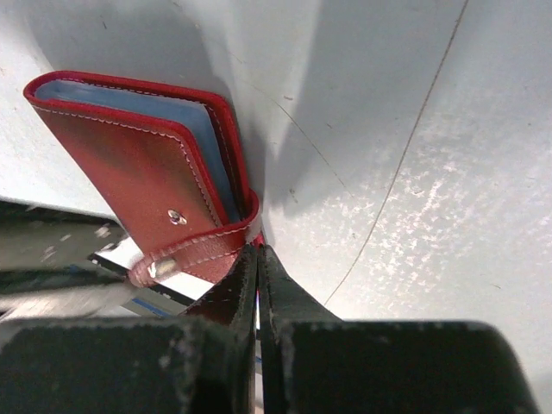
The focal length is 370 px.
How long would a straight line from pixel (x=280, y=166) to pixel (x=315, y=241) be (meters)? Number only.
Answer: 0.043
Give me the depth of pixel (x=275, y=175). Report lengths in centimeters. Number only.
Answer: 13.0
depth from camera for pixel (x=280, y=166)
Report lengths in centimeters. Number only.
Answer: 12.4
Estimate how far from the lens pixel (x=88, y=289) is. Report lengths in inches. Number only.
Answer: 4.5
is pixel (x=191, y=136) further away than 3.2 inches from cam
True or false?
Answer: true
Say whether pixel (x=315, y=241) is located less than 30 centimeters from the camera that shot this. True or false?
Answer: true
